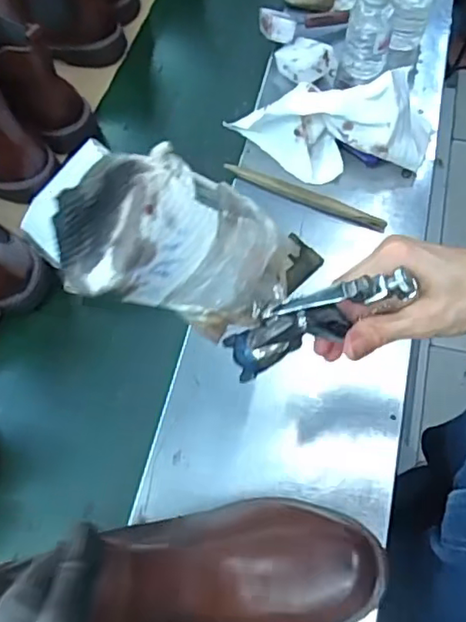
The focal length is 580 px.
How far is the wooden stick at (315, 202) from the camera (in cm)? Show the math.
Opposite edges: (224, 164), (385, 229)
True size: about 19.8 cm
Size in pixels = sqrt((385 - 224)^2 + (229 - 164)^2) = 174 px
Depth = focal length * true size / size in pixels = 580 * 19.8 / 174 = 66.0 cm
